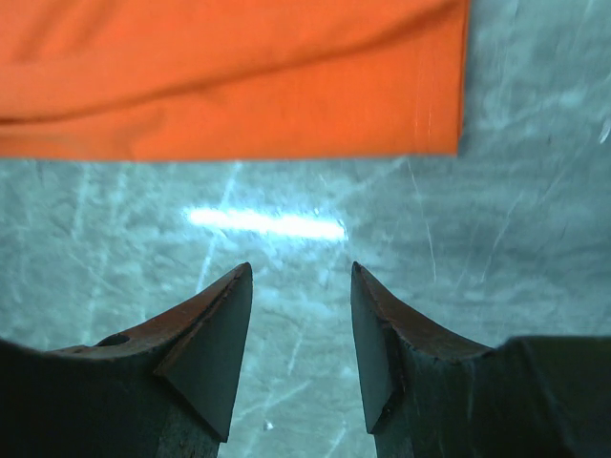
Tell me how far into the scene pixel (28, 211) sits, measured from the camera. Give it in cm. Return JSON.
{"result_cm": 28.0}
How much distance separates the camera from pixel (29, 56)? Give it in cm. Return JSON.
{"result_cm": 23.7}
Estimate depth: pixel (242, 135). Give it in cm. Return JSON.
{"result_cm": 20.6}
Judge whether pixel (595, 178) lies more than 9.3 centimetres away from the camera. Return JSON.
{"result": true}
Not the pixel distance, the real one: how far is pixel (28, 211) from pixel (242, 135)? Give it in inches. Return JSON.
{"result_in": 7.7}
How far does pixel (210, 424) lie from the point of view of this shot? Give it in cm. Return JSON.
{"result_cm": 9.2}
